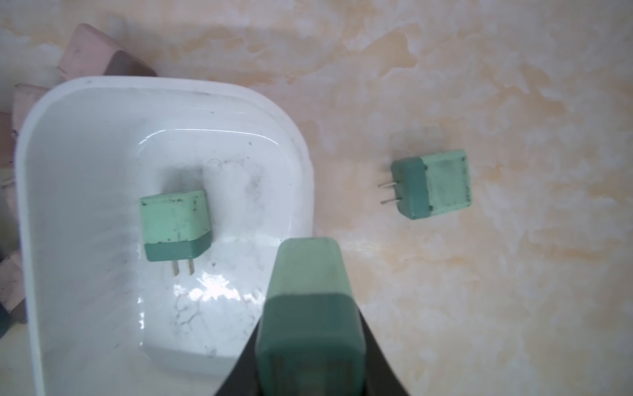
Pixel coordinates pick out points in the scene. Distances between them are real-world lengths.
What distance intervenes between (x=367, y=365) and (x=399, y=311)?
155mm

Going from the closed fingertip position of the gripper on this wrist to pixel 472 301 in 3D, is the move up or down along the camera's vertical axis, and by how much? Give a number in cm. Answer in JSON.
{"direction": "down", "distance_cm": 3.7}

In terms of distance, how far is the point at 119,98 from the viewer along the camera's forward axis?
0.424 feet

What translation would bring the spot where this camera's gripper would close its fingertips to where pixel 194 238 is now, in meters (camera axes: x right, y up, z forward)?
(-0.088, 0.020, 0.069)

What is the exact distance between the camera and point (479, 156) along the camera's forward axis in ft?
0.59

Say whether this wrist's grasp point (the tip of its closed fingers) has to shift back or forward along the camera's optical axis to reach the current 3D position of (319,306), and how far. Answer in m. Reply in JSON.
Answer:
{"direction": "back", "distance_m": 0.036}

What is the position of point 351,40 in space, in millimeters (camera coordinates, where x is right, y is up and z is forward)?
(31, 111, 171)

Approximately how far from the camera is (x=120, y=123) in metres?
0.17

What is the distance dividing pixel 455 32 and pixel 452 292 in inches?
7.74

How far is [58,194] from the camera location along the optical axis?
140mm

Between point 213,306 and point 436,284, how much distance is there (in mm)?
196

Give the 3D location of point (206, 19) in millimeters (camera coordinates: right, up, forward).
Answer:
(-81, 125, 171)

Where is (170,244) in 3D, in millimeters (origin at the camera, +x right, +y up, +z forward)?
(-104, -34, 163)

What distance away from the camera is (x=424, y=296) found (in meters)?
0.19

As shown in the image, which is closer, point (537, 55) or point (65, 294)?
point (65, 294)

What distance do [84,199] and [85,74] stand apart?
0.08 metres

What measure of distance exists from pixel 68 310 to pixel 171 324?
0.07 m

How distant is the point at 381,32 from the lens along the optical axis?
0.17 metres

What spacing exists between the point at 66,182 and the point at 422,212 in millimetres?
240

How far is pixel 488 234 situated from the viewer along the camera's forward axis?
186 millimetres

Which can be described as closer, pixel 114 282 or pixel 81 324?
pixel 81 324

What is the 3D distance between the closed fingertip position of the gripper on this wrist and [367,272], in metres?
0.11

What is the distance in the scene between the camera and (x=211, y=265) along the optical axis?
0.628ft

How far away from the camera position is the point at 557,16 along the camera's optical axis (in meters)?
0.17
